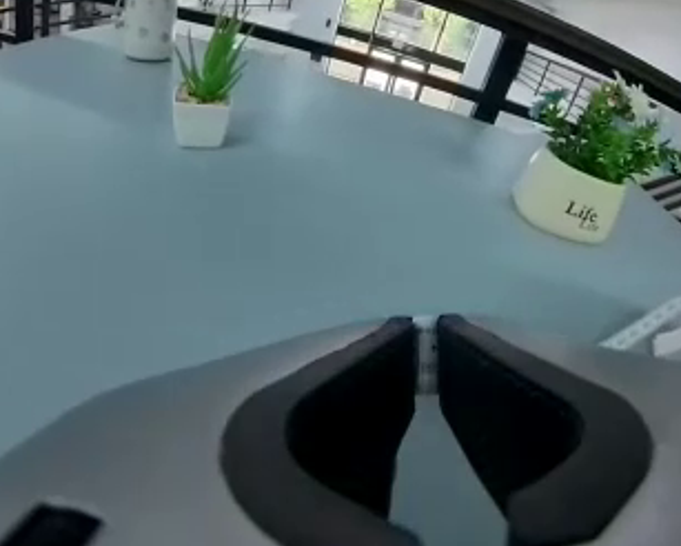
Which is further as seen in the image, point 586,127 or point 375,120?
point 375,120

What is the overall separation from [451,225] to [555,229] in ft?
0.416

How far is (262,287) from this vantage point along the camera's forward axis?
21.0cm

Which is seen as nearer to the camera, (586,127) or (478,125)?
(586,127)

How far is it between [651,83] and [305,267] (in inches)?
35.86

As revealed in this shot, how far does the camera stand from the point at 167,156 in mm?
276

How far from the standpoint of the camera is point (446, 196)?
0.332 meters

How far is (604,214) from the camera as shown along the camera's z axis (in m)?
0.289

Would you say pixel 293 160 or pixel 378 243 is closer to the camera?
pixel 378 243

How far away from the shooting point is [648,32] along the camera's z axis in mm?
2304

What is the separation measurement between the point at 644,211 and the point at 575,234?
0.996 feet

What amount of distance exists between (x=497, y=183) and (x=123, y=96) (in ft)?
1.525

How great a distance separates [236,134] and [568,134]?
0.352 meters

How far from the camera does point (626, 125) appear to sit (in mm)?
225

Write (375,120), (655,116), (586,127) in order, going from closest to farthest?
(655,116) < (586,127) < (375,120)

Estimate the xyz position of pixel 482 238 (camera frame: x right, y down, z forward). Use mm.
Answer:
(128, -27, 289)

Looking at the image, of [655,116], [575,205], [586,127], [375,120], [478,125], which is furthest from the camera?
[478,125]

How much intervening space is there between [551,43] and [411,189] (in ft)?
1.880

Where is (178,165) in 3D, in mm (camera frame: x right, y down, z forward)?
(-139, -82, 272)

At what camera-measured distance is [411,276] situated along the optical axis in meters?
0.240

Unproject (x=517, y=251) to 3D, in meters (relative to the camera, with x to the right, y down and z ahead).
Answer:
(0.160, -0.012, 0.283)

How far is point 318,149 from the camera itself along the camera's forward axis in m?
0.345

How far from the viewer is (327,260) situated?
236 millimetres
